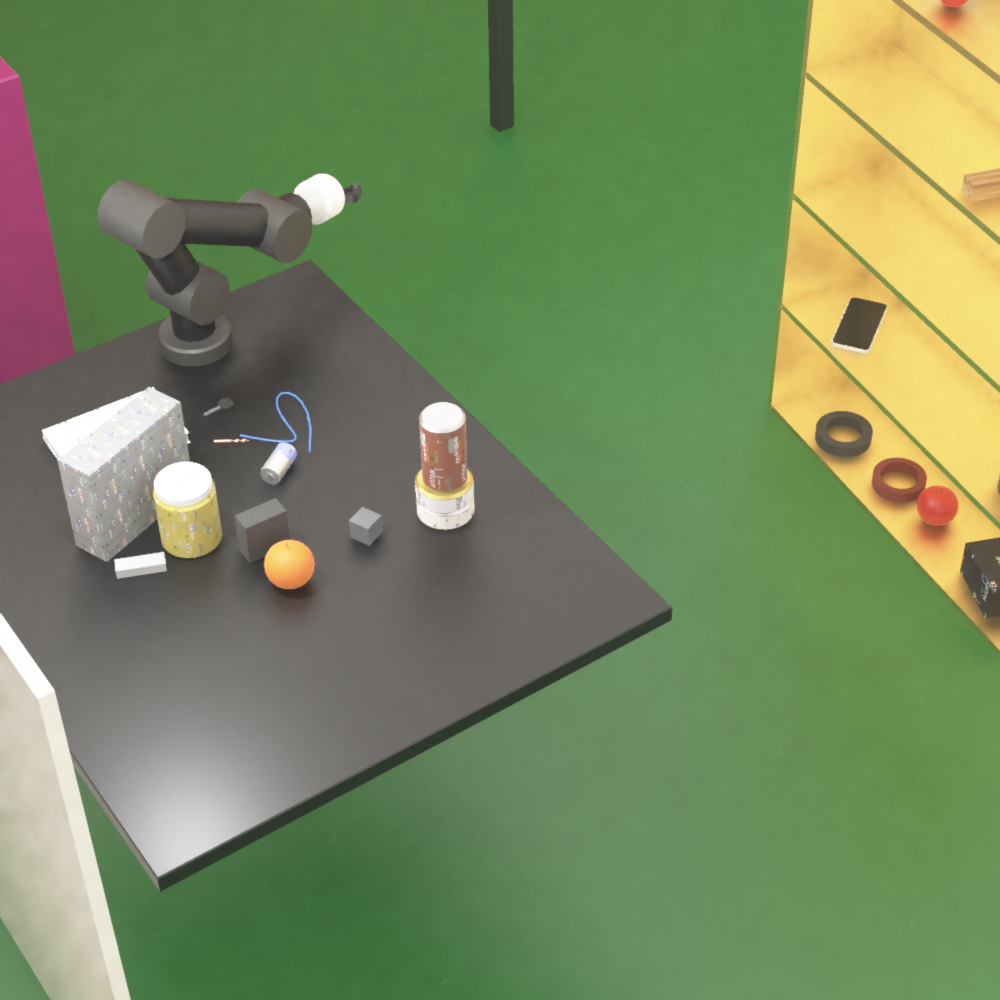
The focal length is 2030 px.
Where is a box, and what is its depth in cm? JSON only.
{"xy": [121, 472], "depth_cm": 290.2}
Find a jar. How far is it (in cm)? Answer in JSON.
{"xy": [187, 510], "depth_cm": 289.3}
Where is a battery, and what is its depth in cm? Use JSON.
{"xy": [278, 463], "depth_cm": 306.5}
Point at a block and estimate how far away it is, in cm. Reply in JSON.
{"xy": [365, 526], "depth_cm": 295.9}
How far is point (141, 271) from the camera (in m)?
4.548
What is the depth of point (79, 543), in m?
2.975
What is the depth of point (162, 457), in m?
2.973
